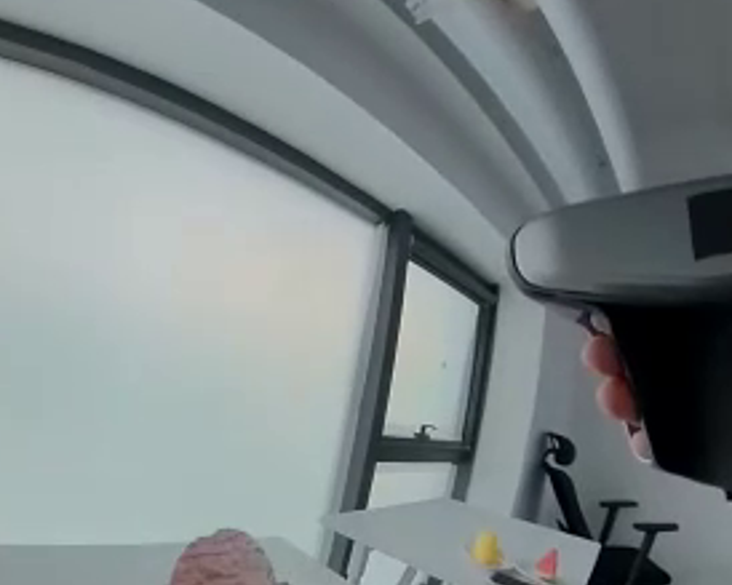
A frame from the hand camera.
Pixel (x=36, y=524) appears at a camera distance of 587 millimetres.
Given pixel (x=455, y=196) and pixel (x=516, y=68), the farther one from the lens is pixel (x=455, y=196).
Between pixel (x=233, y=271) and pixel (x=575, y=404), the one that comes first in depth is pixel (x=233, y=271).
